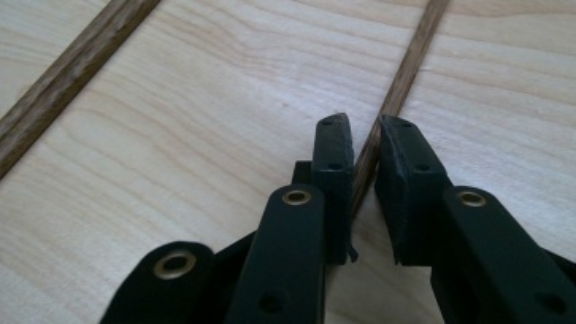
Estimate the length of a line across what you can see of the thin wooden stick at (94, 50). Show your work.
True size ≈ 1.4 cm
Edges: (78, 36), (105, 60)
Size in pixels = √((105 − 78)² + (60 − 36)²) = 36 px
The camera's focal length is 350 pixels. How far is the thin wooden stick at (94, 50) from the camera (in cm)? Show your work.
Distance = focal length × true size ÷ size in pixels = 350 × 1.4 ÷ 36 = 13.6 cm
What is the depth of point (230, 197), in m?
0.112
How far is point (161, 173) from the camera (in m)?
0.115
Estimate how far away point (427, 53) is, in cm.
13.0
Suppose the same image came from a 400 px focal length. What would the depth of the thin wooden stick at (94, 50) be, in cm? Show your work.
Distance = focal length × true size ÷ size in pixels = 400 × 1.4 ÷ 36 = 15.6 cm
